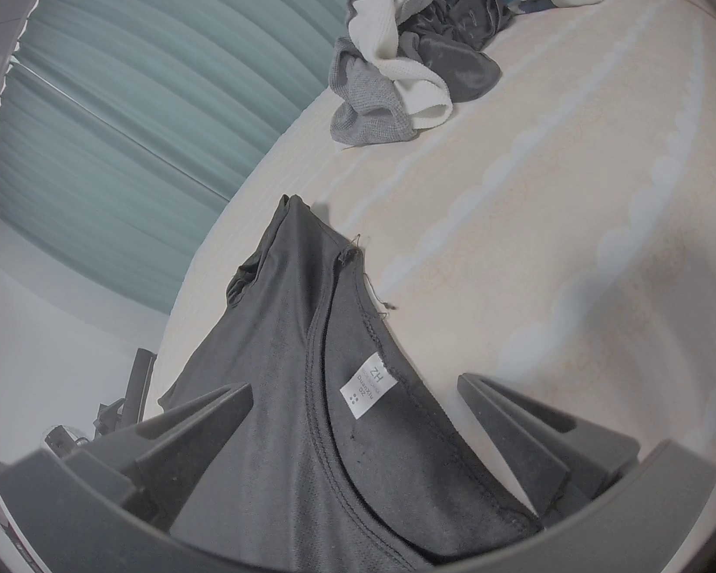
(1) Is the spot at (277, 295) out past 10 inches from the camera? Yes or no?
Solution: no
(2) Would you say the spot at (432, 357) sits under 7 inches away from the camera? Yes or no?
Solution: yes
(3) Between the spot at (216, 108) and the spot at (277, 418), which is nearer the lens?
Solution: the spot at (277, 418)
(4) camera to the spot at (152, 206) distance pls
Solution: 46.7 inches
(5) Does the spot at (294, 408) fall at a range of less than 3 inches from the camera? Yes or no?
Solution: no
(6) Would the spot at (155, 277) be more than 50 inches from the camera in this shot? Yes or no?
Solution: yes
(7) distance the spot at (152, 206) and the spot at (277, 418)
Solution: 74.2 inches
